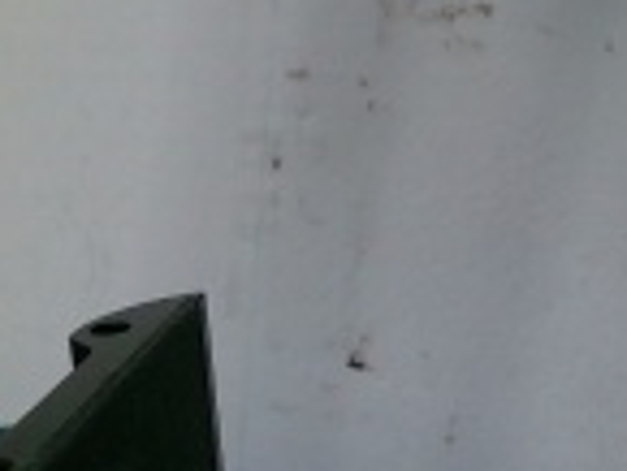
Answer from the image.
Out of the spot at column 611, row 127 and the spot at column 118, row 248, closest to the camera is the spot at column 611, row 127.
The distance from the camera to the spot at column 469, row 140 is 322 mm.
The spot at column 179, row 222 appears at a camera distance of 350 mm.
In this image, the depth of the spot at column 555, row 101 is roughly 314 mm.
The spot at column 58, row 92 lies at roughly 364 mm from the camera.
The z-distance from the camera to the spot at column 399, row 136 is 328 mm.
distance from the spot at column 58, row 92 to the spot at column 399, row 136 is roughly 126 mm
